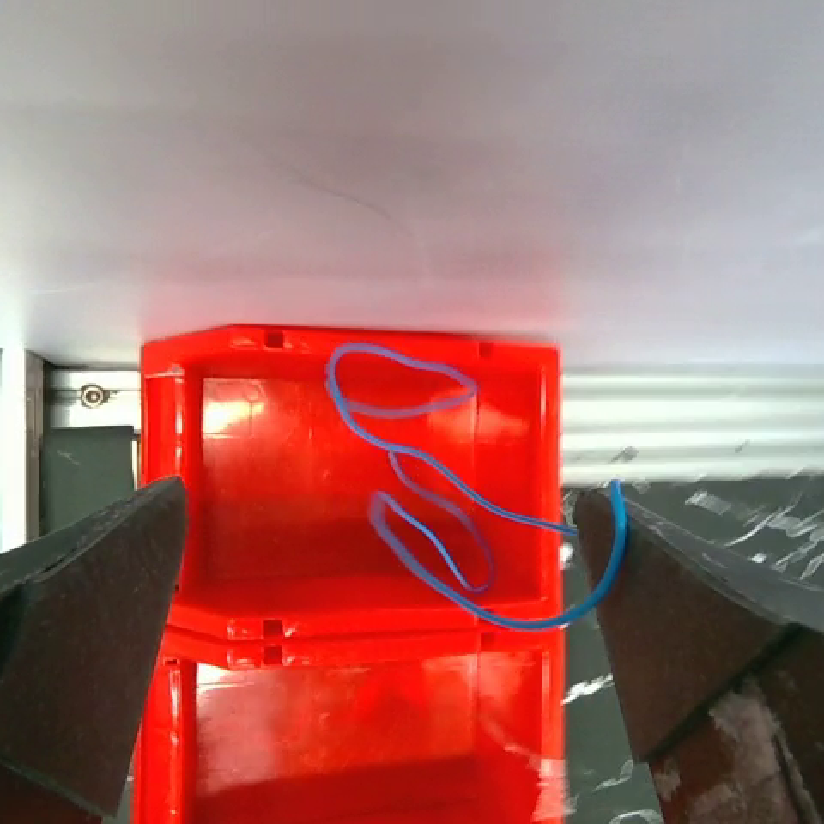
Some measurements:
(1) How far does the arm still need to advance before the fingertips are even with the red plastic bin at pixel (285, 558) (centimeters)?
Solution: Looks like 7.8 cm.
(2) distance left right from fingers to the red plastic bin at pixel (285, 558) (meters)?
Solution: 0.052 m left, roughly.
